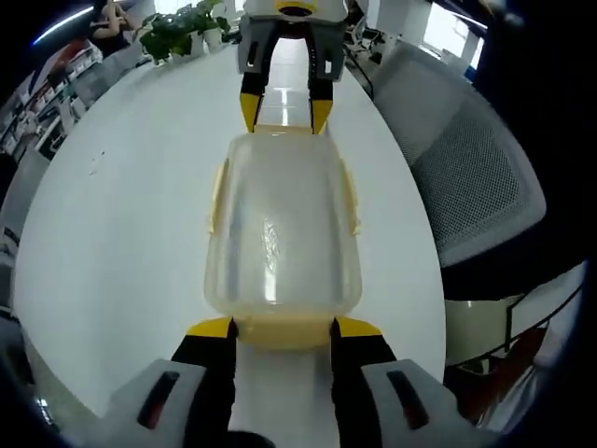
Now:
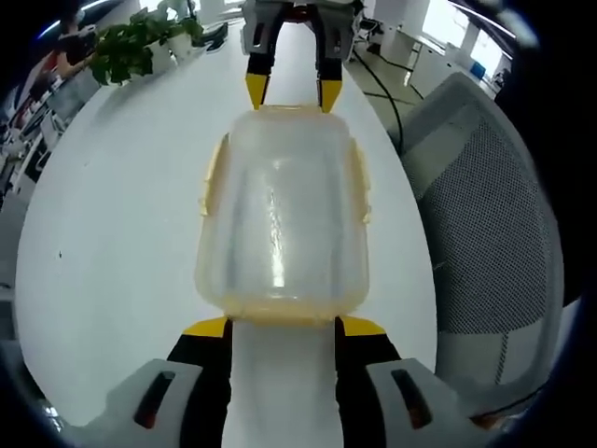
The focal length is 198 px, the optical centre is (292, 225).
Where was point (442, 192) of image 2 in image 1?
[399, 110]
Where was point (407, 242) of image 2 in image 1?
[372, 125]
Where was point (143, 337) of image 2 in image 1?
[180, 166]
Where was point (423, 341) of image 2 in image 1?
[399, 175]
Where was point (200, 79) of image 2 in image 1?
[232, 60]
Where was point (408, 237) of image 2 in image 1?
[373, 123]
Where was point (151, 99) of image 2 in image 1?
[194, 70]
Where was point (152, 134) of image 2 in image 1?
[202, 83]
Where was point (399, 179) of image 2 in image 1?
[367, 103]
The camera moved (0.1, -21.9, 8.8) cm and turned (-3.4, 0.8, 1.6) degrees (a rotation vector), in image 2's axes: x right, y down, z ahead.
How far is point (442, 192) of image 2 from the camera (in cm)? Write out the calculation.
Match in image 1: (399, 110)
Lens distortion: too large to triangulate
Depth by eye ≈ 21.6 cm
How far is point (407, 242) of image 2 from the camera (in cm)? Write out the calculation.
Match in image 1: (372, 125)
Lens distortion: too large to triangulate
Depth by eye ≈ 20.0 cm
